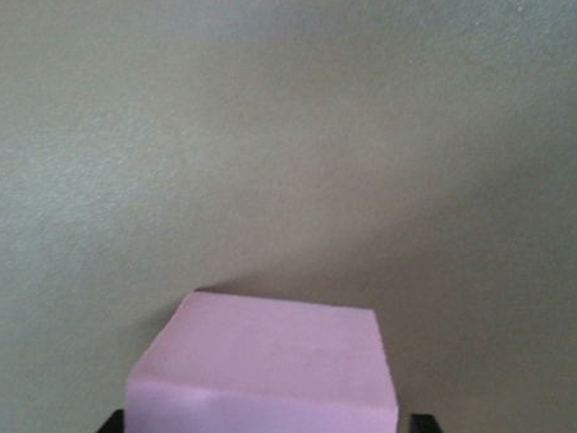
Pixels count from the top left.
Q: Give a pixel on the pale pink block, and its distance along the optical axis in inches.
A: 265,404, 4.1 in
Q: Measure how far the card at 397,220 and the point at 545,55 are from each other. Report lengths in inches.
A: Not found
